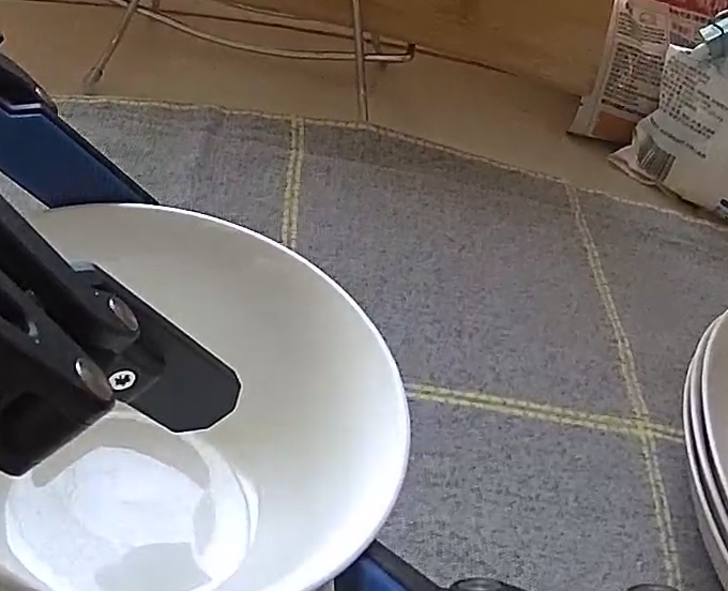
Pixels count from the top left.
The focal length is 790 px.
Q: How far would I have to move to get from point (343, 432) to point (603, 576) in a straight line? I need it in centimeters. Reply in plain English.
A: Around 14.2 cm.
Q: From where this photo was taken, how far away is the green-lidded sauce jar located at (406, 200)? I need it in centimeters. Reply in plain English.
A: This image doesn't seem to have a green-lidded sauce jar in it.
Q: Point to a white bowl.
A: (305, 407)
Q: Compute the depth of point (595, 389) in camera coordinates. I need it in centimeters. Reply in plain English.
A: Approximately 31.2 cm.
